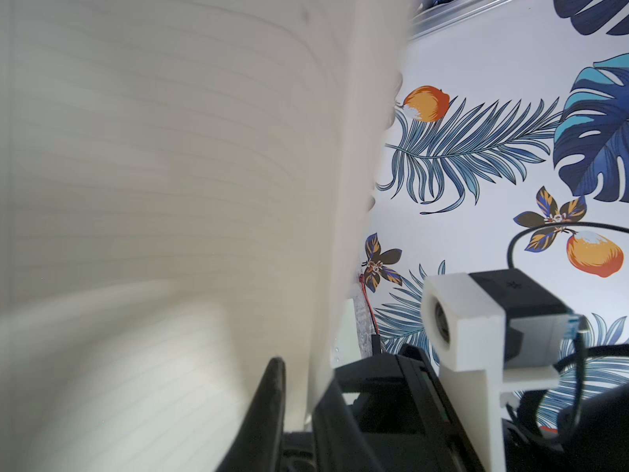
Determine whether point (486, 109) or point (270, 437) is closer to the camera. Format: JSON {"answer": "point (270, 437)"}
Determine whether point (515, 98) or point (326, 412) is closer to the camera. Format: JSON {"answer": "point (326, 412)"}
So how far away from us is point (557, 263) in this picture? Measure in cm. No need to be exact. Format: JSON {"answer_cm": 55}
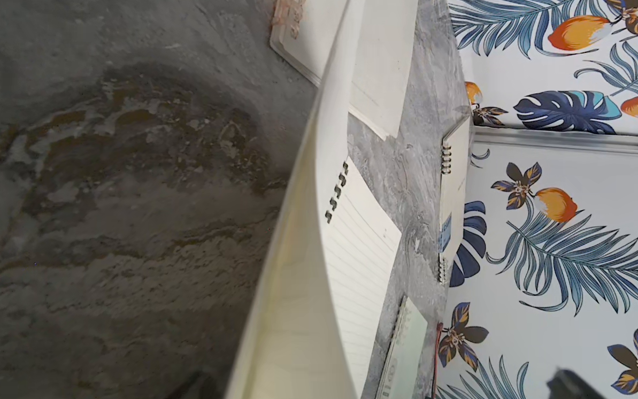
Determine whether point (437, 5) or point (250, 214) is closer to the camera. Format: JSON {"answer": "point (250, 214)"}
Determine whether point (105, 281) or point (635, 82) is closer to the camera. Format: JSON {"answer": "point (105, 281)"}
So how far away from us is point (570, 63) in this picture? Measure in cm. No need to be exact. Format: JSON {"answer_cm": 55}
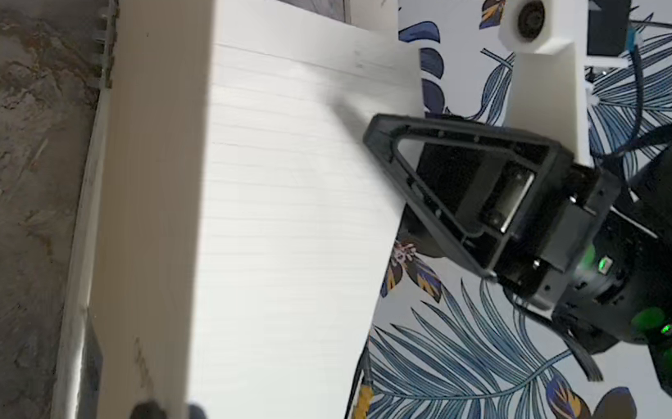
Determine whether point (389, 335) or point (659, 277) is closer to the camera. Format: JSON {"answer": "point (659, 277)"}
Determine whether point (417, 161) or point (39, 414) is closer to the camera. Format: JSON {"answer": "point (39, 414)"}
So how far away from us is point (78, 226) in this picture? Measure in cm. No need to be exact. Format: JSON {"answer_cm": 22}
